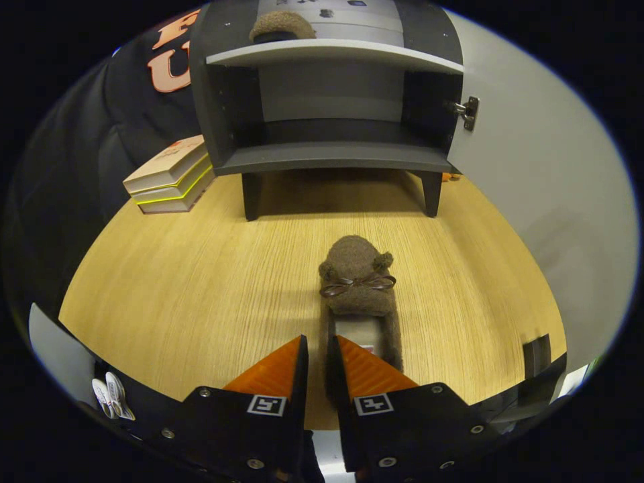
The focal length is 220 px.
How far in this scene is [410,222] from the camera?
32.6 cm

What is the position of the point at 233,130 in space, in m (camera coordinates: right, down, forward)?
(-0.132, -0.195, 0.274)

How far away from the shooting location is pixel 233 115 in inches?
10.43

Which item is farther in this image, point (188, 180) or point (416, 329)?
point (188, 180)

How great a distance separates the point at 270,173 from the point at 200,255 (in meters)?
0.253

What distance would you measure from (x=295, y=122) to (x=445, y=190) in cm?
35.9

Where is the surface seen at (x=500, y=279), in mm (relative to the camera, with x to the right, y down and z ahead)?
(267, 61, 244)

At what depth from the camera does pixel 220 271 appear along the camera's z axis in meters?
0.272

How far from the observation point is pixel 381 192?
381 millimetres

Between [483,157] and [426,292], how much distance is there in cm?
20.3

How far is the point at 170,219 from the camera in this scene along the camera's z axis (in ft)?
1.183

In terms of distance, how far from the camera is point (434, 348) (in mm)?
191

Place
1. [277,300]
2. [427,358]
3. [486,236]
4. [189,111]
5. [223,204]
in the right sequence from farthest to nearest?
[189,111], [223,204], [486,236], [277,300], [427,358]

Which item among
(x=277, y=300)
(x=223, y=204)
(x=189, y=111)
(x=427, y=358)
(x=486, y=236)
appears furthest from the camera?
(x=189, y=111)

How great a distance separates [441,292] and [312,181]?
12.39 inches

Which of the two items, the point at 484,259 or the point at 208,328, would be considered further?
the point at 484,259

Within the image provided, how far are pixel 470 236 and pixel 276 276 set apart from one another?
312 mm

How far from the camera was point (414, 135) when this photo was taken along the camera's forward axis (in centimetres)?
34.8

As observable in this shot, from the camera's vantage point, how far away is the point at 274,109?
1.361ft

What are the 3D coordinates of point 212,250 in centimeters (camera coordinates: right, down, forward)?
(-16.2, 1.4, 29.8)

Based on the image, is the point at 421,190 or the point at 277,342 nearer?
the point at 277,342

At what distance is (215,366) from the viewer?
0.182 meters

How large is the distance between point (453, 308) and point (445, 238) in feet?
0.431
